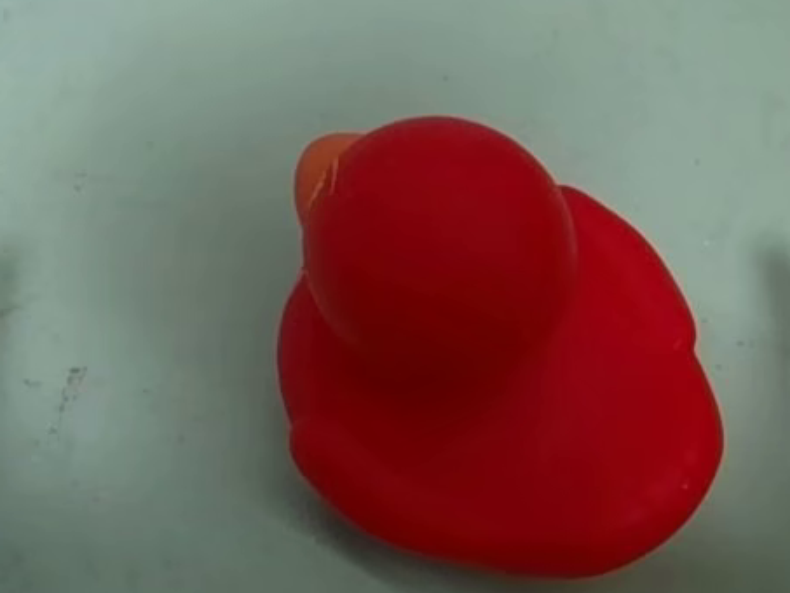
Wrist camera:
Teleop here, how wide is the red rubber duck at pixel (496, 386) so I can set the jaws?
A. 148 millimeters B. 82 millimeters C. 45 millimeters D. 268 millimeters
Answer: C
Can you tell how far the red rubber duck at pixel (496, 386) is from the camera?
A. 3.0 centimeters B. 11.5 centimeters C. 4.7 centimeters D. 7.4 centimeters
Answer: B
